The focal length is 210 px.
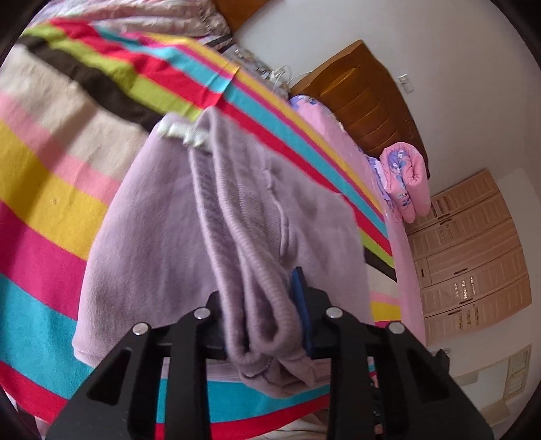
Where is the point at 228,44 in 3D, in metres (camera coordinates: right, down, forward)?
(-0.232, -1.029, 0.865)

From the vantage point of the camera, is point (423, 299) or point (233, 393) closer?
point (233, 393)

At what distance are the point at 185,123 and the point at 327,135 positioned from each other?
930mm

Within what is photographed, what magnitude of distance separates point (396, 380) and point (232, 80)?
41.3 centimetres

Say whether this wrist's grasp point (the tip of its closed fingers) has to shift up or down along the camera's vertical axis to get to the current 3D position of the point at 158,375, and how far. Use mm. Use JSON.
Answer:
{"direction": "down", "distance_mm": 22}

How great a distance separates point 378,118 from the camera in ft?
4.244

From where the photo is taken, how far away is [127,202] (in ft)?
0.356

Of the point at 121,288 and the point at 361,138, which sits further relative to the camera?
the point at 361,138

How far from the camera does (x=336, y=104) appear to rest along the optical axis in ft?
4.018

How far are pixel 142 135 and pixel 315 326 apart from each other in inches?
7.40

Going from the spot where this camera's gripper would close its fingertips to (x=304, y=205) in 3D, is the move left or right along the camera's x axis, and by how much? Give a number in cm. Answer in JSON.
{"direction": "right", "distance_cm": 3.5}

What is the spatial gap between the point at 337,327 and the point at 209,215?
93mm

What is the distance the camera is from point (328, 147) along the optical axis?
1.630 feet

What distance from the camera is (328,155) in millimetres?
470

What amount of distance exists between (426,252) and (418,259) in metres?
0.151

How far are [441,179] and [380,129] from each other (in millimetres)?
1465

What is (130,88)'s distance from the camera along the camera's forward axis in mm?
153

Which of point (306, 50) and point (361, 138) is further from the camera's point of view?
point (361, 138)

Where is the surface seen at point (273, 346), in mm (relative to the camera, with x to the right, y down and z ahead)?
(2, 55, 81)

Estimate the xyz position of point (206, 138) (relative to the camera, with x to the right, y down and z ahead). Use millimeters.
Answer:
(-49, -65, 149)

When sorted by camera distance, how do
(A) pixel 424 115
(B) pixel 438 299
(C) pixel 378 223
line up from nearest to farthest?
(C) pixel 378 223, (A) pixel 424 115, (B) pixel 438 299

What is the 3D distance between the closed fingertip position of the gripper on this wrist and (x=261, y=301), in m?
0.034

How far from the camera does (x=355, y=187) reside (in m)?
0.540

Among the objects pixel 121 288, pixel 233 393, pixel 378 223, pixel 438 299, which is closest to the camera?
pixel 121 288

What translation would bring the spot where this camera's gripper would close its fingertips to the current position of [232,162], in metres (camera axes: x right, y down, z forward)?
(-0.027, -0.080, 0.022)

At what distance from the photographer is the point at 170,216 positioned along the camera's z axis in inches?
4.98

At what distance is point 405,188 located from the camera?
131.9 centimetres
